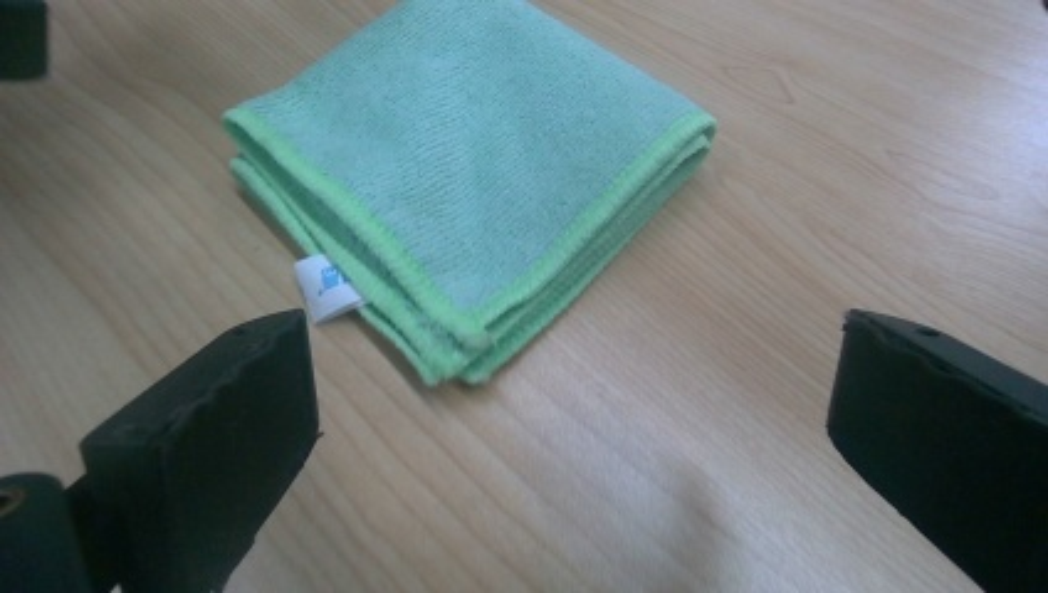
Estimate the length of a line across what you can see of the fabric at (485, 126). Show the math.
Physical span ≈ 11.3 cm
Endpoints: (337, 265), (581, 37)
Apparent span = sqrt((581 - 337)^2 + (265 - 37)^2) = 334 px
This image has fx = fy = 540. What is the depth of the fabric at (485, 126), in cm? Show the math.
Depth = focal length * physical span / apparent span = 540 * 11.3 / 334 = 18.3 cm
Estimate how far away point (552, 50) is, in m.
0.182
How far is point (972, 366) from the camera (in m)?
0.068
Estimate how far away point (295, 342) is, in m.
0.080
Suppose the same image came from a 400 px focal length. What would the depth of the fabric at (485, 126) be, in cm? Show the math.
Depth = focal length * physical span / apparent span = 400 * 11.3 / 334 = 13.5 cm
